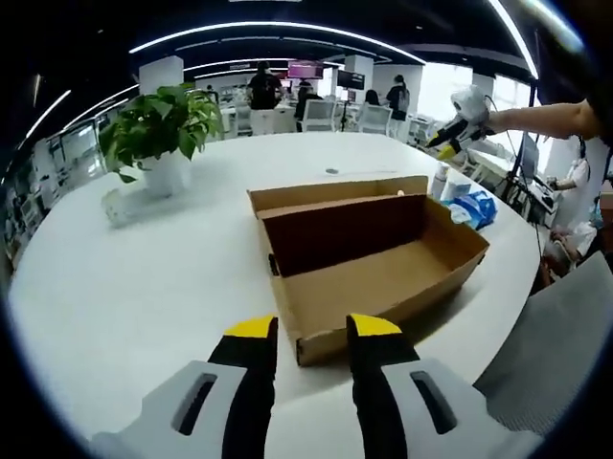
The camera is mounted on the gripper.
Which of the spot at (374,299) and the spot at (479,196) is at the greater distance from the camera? The spot at (479,196).
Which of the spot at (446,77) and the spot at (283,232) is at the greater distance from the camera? The spot at (446,77).
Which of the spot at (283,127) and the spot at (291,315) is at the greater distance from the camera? The spot at (283,127).
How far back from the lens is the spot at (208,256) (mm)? Around 296 millimetres.
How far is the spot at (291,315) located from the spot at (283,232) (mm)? Around 126 millimetres.
